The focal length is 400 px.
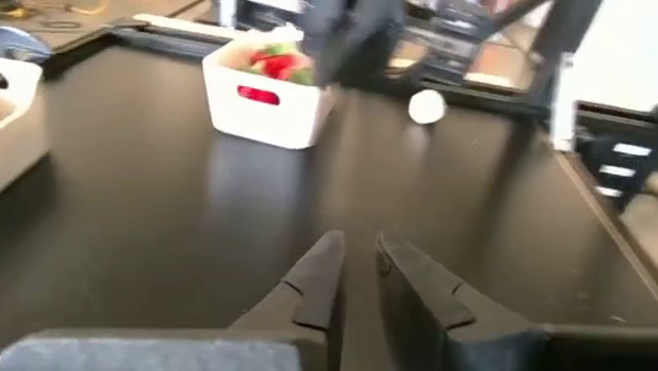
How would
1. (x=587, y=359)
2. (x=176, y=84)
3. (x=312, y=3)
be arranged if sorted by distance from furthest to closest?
1. (x=176, y=84)
2. (x=312, y=3)
3. (x=587, y=359)

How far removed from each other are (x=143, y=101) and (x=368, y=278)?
376mm

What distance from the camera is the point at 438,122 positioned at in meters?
0.579

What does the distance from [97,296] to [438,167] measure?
0.369m

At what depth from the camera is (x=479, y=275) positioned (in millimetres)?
341

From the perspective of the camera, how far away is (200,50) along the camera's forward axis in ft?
2.158

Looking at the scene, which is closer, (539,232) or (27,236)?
(27,236)

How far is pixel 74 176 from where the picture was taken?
37.1cm

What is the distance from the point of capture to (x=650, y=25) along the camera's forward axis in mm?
2504

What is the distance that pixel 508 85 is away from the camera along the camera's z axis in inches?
27.81

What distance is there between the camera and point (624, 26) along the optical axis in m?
2.650

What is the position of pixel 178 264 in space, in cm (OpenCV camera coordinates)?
(-11.6, 6.1, 30.5)

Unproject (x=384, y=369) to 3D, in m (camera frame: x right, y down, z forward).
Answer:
(0.037, 0.120, 0.260)

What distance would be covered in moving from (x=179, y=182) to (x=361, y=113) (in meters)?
0.281

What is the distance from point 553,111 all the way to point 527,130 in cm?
7.4

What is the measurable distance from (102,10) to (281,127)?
3.851 metres

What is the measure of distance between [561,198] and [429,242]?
20.6 centimetres

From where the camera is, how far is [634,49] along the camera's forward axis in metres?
2.605

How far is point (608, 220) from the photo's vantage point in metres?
0.437

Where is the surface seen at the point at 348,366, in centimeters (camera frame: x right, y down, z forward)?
(1.2, 11.7, 25.8)

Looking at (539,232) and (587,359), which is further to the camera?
(539,232)

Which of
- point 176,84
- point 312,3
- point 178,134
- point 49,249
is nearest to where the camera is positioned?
point 312,3

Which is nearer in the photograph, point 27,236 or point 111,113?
point 27,236
